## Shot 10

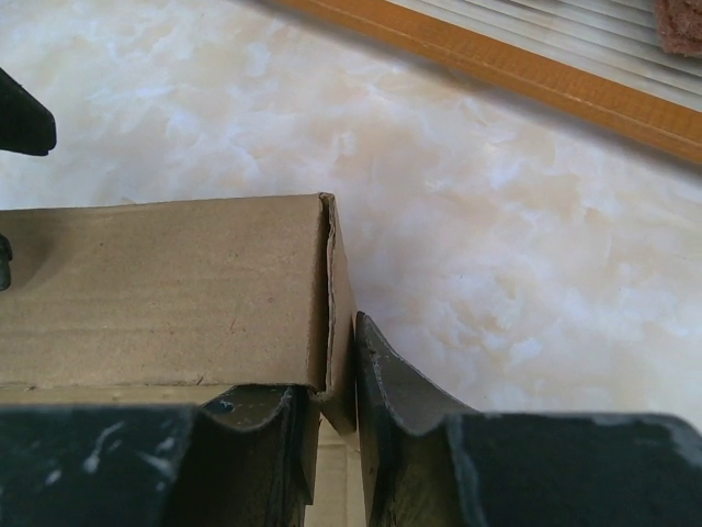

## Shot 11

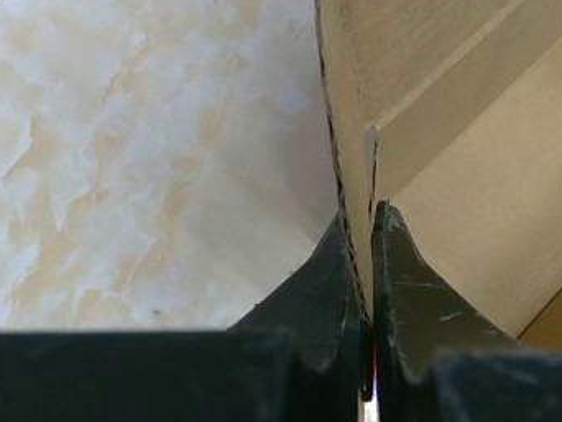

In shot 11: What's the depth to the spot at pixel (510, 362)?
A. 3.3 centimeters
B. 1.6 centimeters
A.
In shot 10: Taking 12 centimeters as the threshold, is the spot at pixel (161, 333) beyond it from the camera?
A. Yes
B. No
B.
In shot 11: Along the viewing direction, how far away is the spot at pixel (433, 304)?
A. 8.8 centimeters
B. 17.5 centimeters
A.
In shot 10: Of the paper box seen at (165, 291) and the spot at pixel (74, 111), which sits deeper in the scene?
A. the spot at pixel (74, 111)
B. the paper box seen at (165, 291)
A.
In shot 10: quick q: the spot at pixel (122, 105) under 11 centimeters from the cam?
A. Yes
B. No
B.
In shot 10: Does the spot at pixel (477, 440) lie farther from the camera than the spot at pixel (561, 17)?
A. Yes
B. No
B.
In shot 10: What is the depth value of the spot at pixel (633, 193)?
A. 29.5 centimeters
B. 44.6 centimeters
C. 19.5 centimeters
C.
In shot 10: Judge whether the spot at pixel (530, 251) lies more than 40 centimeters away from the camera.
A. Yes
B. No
B.
